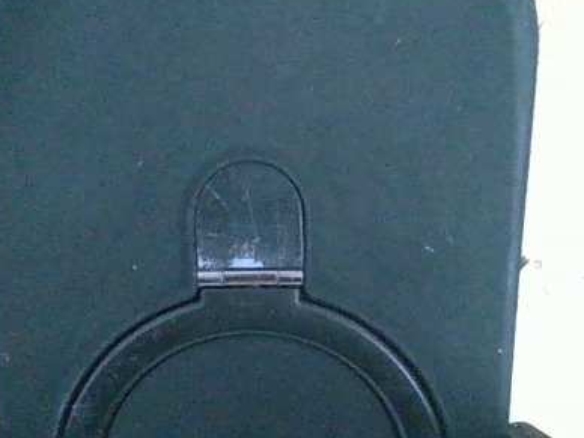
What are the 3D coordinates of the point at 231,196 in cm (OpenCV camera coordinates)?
(-0.8, -0.3, 7.6)

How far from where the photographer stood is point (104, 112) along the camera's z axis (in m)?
0.075

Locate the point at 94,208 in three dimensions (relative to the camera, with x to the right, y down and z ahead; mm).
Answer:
(-26, -1, 76)

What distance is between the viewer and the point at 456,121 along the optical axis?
0.258 feet

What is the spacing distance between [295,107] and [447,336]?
37 millimetres

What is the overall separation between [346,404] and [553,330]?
38 millimetres

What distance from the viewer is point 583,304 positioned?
0.312ft

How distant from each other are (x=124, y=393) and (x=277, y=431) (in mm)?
21

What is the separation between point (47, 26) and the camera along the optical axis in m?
0.074

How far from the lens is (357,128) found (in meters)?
0.077

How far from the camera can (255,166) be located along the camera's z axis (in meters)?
0.077

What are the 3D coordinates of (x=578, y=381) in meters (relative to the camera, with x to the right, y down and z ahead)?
(0.046, 0.026, 0.096)

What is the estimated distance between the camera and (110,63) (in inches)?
2.94

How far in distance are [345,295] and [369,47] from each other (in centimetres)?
3.2

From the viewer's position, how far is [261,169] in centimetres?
7.7

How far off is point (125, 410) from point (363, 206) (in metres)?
0.042

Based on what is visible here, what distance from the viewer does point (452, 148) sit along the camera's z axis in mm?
79
